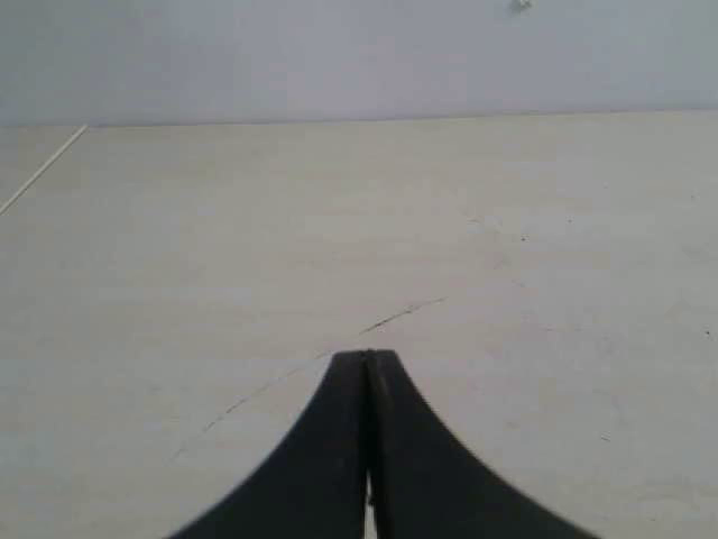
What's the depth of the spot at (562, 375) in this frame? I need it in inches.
about 13.5 in
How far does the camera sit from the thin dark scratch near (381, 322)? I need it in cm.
about 38.4 cm
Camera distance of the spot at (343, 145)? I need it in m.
about 0.611 m
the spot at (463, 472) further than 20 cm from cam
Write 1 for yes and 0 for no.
0
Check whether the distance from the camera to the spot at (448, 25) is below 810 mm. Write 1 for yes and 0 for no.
1
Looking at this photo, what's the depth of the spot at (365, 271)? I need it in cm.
about 43.1 cm
